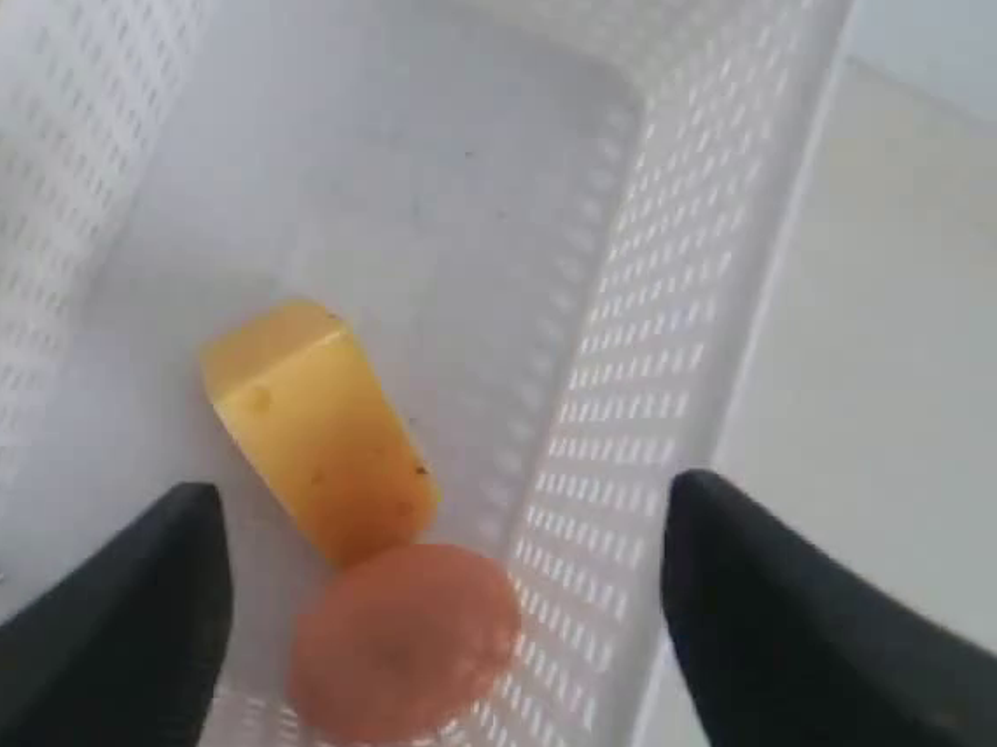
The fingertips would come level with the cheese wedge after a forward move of 0.07 meters.
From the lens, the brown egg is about 0.19 meters away.
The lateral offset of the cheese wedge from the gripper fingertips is 0.03 meters left.
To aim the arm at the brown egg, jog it 0.01 meters left and 0.06 meters down.
